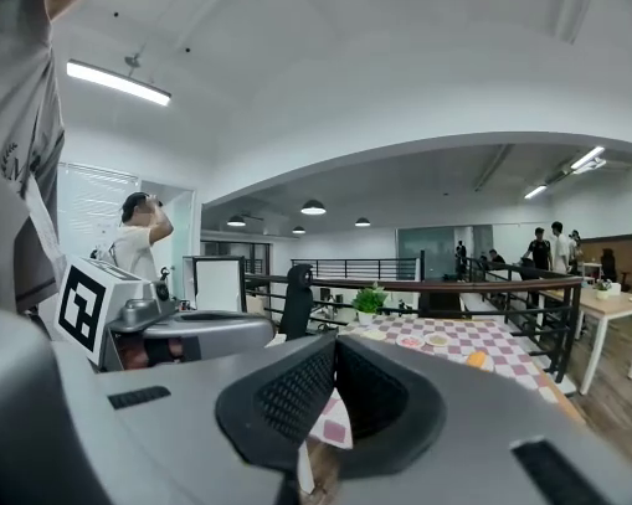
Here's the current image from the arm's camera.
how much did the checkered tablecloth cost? can't tell from the photo
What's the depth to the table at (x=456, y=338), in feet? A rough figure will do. 3 feet
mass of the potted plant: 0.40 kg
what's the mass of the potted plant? the potted plant's mass is 0.40 kg.
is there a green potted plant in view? yes, there is
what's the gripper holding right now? nothing that i can see
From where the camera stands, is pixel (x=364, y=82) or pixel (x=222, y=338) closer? pixel (x=222, y=338)
